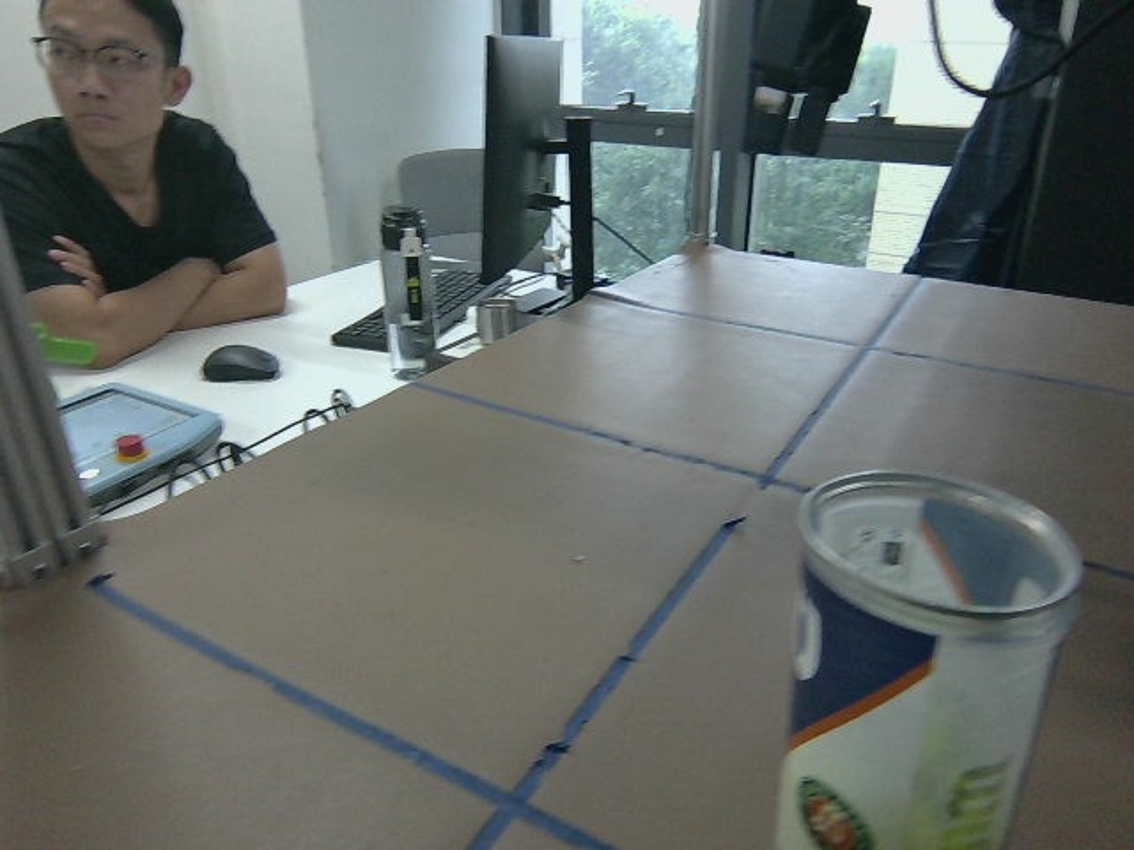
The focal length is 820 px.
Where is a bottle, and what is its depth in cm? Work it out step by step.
Pixel: (408, 284)
Edges: (385, 294), (433, 290)
Span in the image = √((433 − 385)² + (294 − 290)²) = 48 px
True span ≈ 6.4 cm
Distance from the camera = focal length × true span ÷ span in the image = 820 × 6.4 ÷ 48 = 109.3 cm
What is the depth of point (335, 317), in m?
1.418
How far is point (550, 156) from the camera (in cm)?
134.7
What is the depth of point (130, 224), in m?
1.275
